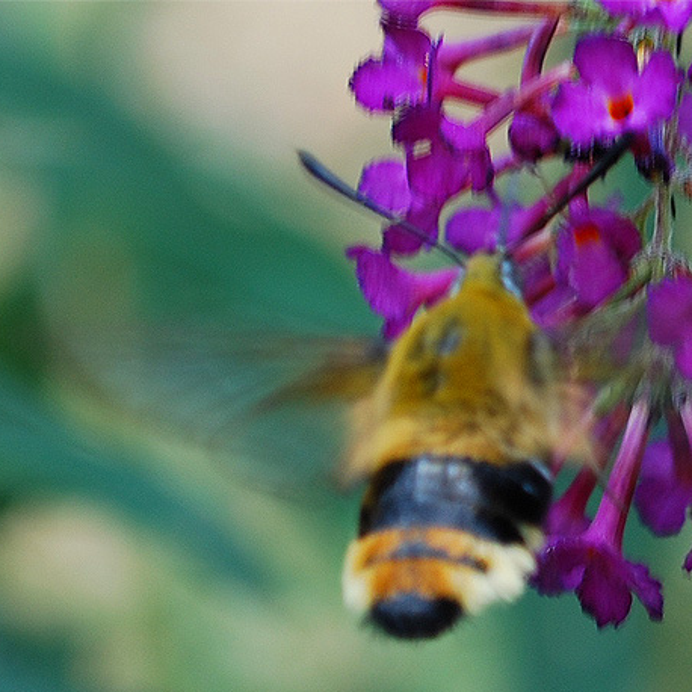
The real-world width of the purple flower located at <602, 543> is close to 0.8 centimetres.
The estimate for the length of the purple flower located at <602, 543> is 1.4 centimetres.
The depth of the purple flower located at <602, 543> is 11.9 centimetres.
